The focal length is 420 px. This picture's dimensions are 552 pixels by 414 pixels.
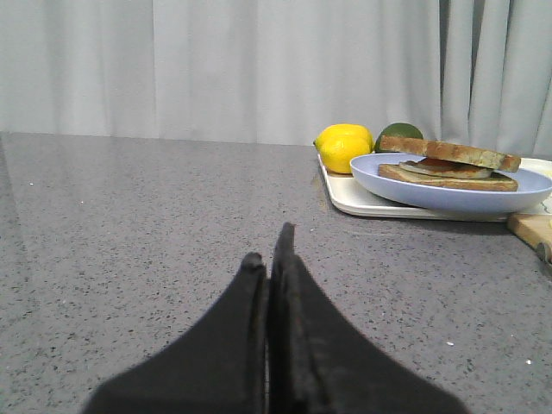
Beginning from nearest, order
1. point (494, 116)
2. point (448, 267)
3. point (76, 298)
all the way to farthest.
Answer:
point (76, 298)
point (448, 267)
point (494, 116)

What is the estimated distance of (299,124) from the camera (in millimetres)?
783

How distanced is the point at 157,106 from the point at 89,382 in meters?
0.613

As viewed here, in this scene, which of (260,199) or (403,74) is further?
(403,74)

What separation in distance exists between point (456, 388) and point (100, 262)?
0.878 ft

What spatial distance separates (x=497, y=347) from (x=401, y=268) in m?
0.100

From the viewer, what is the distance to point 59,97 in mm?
765

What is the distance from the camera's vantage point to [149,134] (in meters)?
0.787

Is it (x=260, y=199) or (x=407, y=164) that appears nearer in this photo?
(x=260, y=199)

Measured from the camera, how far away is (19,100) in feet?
2.521

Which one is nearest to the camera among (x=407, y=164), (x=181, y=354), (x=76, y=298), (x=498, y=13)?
(x=181, y=354)

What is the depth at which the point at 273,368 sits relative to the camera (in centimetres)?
8.9

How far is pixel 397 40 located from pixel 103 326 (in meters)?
0.659

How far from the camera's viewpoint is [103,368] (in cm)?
23.1

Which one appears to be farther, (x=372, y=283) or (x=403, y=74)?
(x=403, y=74)

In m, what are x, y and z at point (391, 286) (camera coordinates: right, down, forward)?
(0.087, 0.076, 0.324)

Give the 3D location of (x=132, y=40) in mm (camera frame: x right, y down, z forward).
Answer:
(-247, -252, 730)

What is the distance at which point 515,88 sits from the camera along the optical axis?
764mm

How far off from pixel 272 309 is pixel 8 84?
838 millimetres

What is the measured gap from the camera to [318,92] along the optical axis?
2.504 ft

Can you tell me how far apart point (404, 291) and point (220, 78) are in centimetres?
54.8

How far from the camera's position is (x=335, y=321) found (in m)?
0.080

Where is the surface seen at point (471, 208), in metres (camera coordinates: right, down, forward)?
(0.192, 0.020, 0.419)
